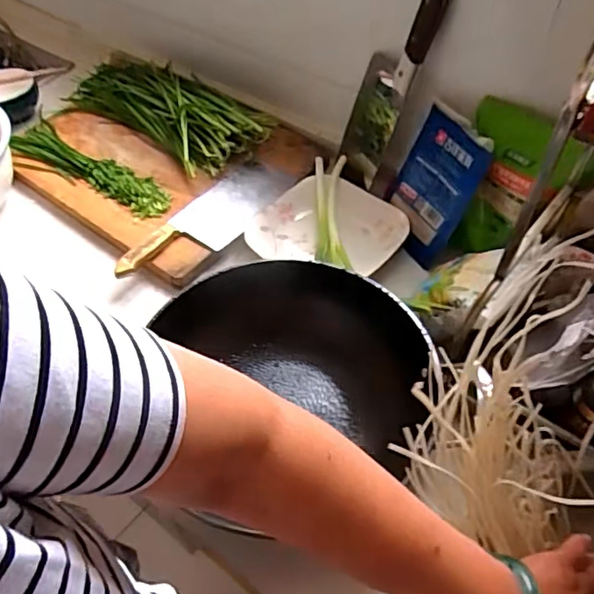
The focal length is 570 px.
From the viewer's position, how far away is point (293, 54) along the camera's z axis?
35.71 inches

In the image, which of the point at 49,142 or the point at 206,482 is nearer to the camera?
the point at 206,482

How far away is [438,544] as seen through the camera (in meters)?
0.34

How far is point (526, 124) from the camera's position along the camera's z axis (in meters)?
0.71

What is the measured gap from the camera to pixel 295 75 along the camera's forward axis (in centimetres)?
93.1

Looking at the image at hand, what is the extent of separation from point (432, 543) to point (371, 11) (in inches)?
27.70

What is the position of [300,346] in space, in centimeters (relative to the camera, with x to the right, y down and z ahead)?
(0.2, 6.5, 72.2)

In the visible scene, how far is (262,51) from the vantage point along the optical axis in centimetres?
93.9

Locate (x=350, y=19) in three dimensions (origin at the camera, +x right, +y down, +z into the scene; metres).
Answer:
(0.070, -0.379, 0.831)

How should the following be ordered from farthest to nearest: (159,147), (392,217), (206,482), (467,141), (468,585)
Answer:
(159,147) > (392,217) > (467,141) > (468,585) > (206,482)

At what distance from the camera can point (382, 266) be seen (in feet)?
2.64

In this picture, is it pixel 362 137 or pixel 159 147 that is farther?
pixel 362 137

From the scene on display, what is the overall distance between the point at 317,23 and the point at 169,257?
0.40 m

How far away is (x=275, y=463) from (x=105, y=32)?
1.11 m

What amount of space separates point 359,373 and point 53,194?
55.7 cm

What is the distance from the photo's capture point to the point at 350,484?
0.33m

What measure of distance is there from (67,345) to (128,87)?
872 mm

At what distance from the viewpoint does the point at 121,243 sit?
0.81m

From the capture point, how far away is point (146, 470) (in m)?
0.26

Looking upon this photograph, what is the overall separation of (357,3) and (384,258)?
0.34m

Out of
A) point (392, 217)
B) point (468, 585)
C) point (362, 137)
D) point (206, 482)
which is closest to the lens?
point (206, 482)

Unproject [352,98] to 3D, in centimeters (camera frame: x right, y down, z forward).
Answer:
(8.2, -30.1, 91.5)

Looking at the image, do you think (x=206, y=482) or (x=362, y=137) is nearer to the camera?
(x=206, y=482)
